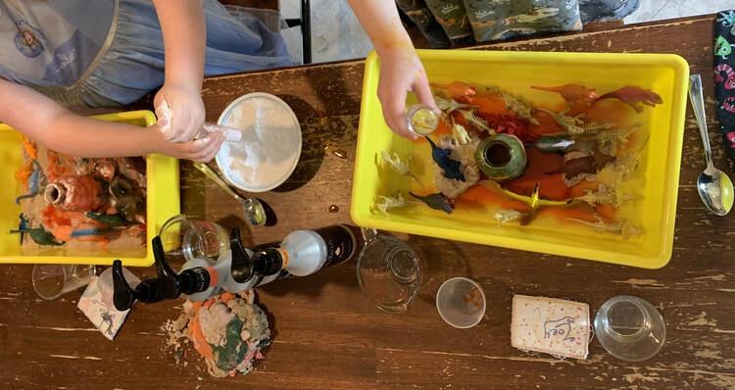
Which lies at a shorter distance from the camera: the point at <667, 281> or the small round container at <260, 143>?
point at <667, 281>

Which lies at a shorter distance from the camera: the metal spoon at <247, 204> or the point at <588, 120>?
point at <588, 120>

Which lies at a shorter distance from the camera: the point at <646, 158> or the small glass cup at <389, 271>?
point at <646, 158>

